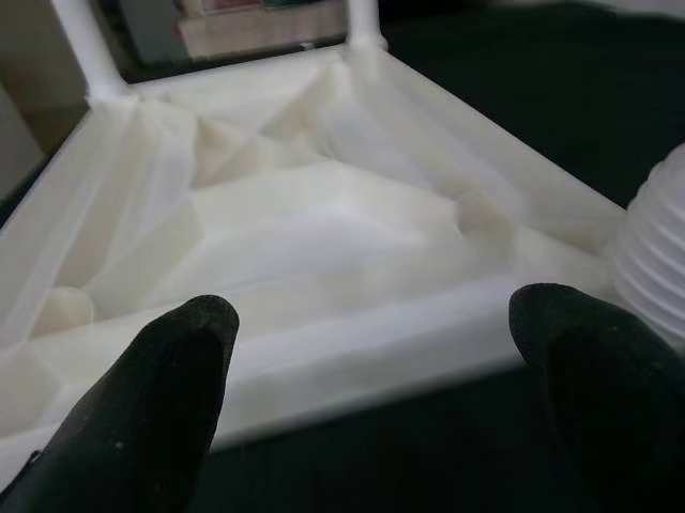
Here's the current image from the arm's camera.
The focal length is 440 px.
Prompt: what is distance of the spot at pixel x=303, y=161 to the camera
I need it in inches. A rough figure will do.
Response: About 12 in.

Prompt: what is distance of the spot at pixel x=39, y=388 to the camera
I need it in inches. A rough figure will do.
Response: About 7 in.

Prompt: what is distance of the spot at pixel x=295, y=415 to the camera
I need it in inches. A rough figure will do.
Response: About 7 in.

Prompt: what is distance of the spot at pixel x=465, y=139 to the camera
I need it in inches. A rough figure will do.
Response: About 12 in.

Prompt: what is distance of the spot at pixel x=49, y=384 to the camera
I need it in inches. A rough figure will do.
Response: About 7 in.

